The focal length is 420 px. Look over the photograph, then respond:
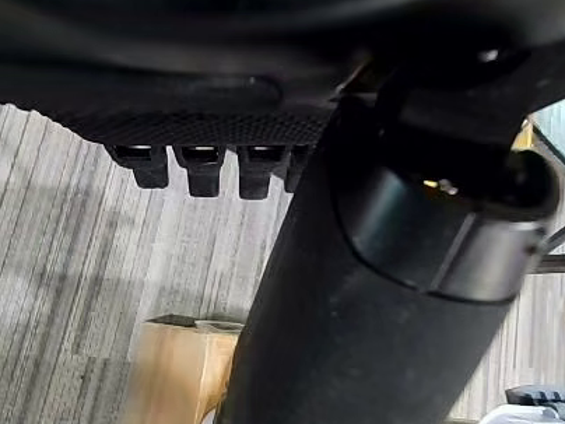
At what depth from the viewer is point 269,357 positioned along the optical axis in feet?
0.241

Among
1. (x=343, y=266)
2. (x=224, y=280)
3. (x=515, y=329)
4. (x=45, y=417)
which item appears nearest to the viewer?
(x=343, y=266)

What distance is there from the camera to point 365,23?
0.050m

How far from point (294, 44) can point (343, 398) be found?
5.5 centimetres

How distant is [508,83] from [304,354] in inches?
1.90

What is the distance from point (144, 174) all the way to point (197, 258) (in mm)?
523

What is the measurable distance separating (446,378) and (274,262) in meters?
0.033

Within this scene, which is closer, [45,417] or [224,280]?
[45,417]

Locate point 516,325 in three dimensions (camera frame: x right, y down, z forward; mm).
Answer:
(694, 341, 1330)

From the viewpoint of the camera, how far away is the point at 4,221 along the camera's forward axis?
0.502m

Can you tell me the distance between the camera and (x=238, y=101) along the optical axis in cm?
6.2

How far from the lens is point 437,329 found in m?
0.064

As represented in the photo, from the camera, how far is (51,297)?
52.3 cm

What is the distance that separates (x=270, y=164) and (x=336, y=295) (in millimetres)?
75

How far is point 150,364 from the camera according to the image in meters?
0.575

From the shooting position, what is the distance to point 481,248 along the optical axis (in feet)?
0.194

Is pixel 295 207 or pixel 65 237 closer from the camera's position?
pixel 295 207

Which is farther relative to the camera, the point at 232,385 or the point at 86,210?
the point at 86,210

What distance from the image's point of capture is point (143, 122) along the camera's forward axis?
0.253ft

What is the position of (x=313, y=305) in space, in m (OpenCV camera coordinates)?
(0.005, 0.015, 0.066)

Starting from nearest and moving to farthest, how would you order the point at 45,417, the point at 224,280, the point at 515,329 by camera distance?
the point at 45,417
the point at 224,280
the point at 515,329

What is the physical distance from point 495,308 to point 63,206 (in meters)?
0.582

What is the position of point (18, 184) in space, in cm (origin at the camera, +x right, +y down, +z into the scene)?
(-34.3, -3.7, 51.6)
